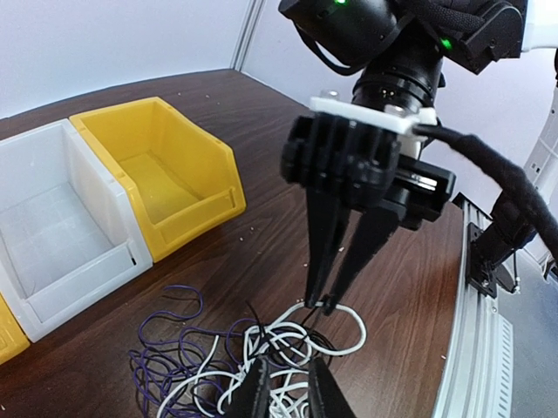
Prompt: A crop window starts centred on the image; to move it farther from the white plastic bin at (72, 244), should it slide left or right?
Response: right

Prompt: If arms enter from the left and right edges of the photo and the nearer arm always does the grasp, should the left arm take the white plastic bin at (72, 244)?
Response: yes

